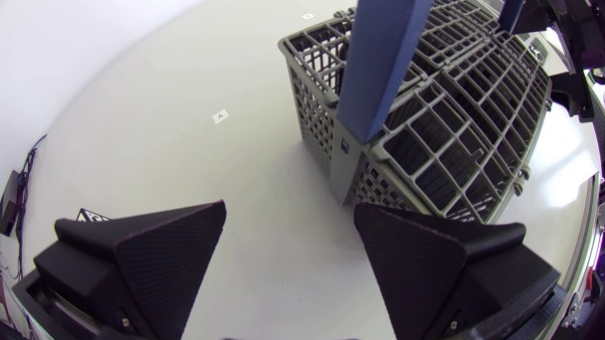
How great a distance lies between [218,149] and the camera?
0.233 m

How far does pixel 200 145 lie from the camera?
23.7cm

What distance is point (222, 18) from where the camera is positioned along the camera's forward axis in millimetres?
345

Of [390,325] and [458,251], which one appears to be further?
[390,325]

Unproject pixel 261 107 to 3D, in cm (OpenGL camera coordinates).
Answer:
(-4.7, 7.1, -24.9)

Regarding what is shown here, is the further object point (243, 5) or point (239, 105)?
point (243, 5)

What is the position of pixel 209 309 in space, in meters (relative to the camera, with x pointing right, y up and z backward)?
(-0.084, -0.134, -0.170)

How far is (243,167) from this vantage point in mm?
222

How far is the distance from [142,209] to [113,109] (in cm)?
22.0

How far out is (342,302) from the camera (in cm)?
16.8

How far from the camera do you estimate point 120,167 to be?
23.6 cm

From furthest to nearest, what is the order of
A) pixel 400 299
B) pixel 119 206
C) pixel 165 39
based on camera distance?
pixel 165 39 > pixel 119 206 > pixel 400 299

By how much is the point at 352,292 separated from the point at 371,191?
0.328 ft

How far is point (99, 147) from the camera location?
0.255 meters

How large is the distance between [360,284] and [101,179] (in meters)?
0.354

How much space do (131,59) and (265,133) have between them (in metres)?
0.395

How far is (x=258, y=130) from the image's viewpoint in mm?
237
